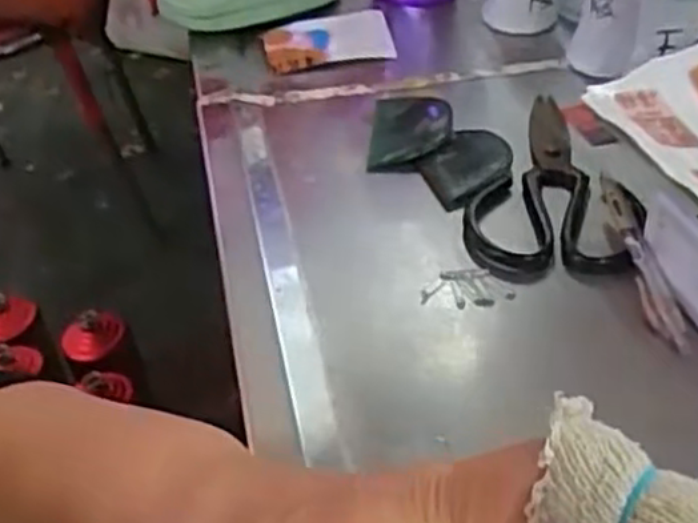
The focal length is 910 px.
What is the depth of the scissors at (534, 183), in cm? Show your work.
Edges: (541, 94), (541, 276)
Physical size across the view ≈ 11.4 cm
Apparent size = 276 - 94 = 182 px
Depth = focal length × physical size / apparent size = 910 × 11.4 / 182 = 57.0 cm
